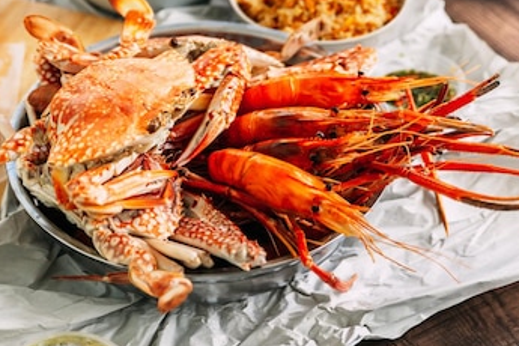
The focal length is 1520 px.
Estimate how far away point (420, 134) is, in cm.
102.1
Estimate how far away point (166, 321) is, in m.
1.049
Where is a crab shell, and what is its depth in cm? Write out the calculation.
Pixel: (118, 109)
Edge pixels: (50, 143), (193, 69)
Size in the image = √((193 - 50)² + (143 - 69)²) = 161 px
True size ≈ 10.8 cm
Depth = focal length · true size / size in the image = 1520 · 10.8 / 161 = 102.0 cm
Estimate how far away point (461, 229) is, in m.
1.105
